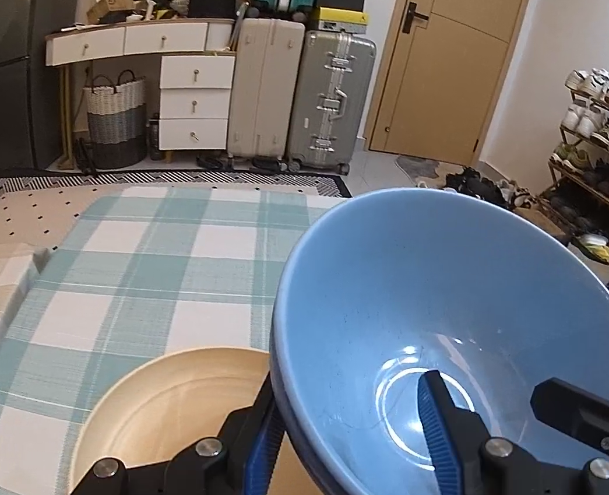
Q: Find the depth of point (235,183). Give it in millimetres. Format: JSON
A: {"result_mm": 2040}
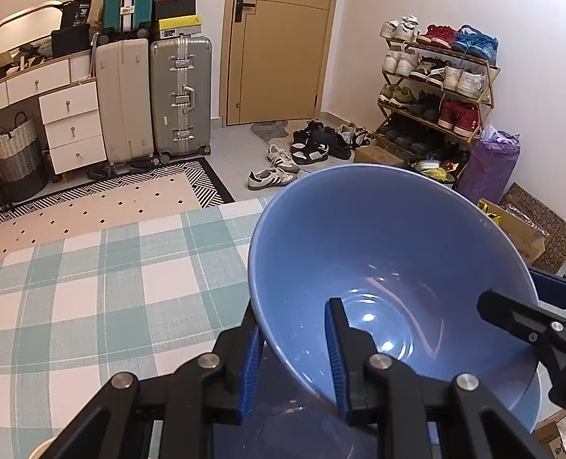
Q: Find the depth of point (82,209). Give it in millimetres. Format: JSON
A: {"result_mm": 1572}
